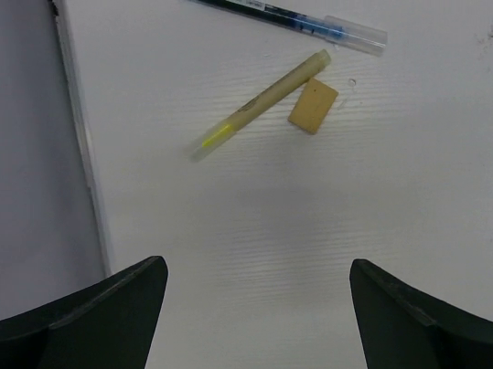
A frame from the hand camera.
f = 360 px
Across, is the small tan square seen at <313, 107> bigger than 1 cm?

yes

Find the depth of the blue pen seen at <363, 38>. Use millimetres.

237 mm

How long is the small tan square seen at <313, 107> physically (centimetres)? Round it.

3 cm

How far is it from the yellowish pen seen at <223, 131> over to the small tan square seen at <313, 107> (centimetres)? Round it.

7 cm

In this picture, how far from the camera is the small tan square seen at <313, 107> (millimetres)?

242 mm

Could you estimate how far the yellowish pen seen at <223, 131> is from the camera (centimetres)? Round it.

25 cm

